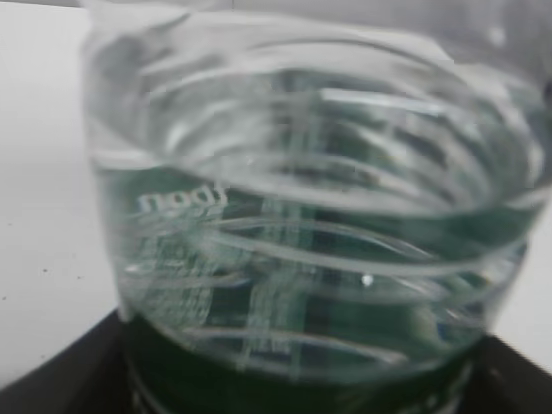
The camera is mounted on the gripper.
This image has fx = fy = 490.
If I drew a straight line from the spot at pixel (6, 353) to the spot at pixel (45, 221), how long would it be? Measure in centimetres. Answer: Estimated: 5cm.
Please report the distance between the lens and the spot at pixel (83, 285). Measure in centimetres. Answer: 14cm.
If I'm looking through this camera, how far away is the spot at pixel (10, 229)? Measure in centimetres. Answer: Approximately 16cm.
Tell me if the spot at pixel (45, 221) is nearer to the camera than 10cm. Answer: No
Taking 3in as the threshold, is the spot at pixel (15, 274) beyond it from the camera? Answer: Yes
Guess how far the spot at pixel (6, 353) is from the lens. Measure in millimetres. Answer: The spot at pixel (6, 353) sits about 121mm away.
